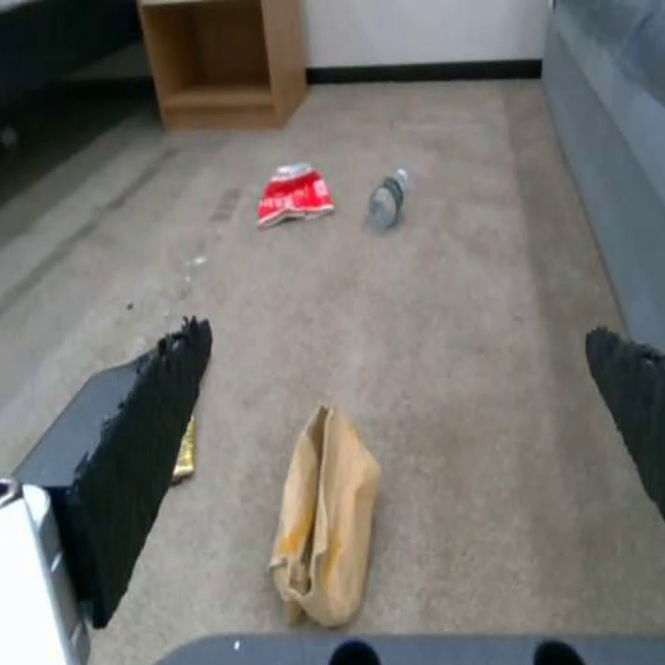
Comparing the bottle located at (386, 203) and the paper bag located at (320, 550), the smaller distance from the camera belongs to the paper bag.
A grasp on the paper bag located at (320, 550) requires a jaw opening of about 9 cm.
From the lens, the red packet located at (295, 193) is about 100 cm away.
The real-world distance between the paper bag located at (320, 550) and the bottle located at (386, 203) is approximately 61 cm.
